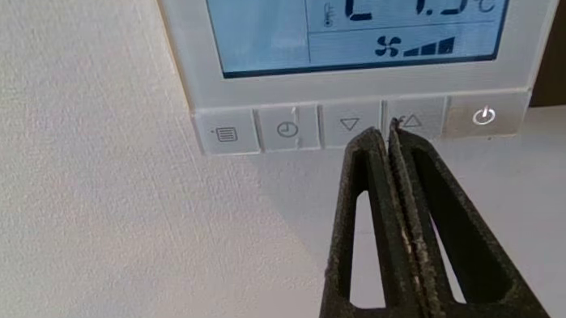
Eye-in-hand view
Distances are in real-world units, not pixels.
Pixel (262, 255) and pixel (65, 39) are 102 mm apart.
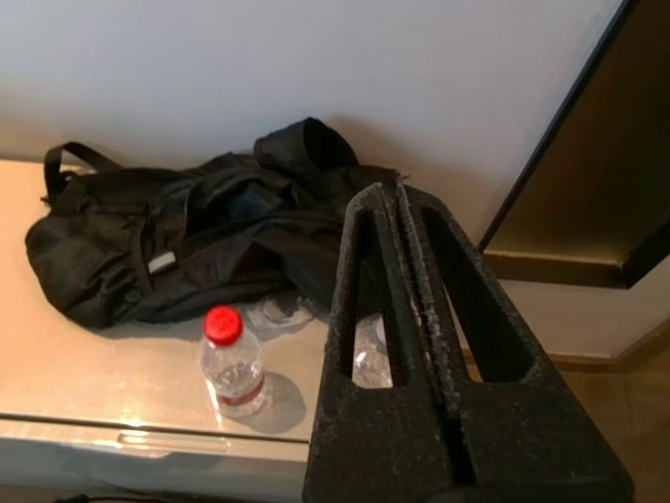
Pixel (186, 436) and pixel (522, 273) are 744 mm apart.
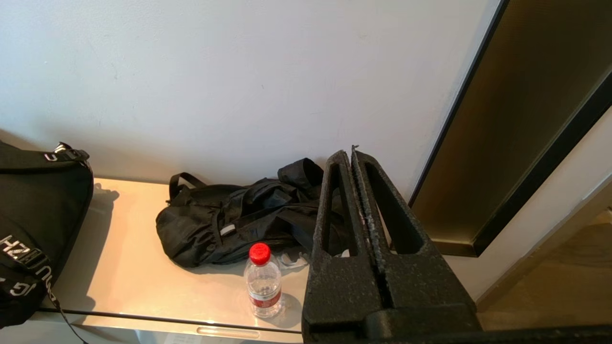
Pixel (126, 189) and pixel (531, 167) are 1125 mm apart.
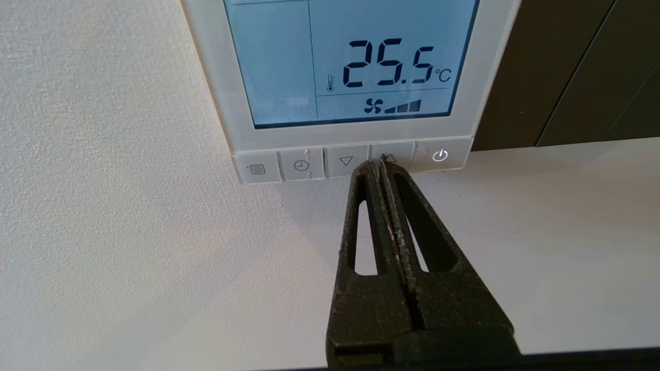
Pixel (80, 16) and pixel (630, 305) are 384 mm apart.
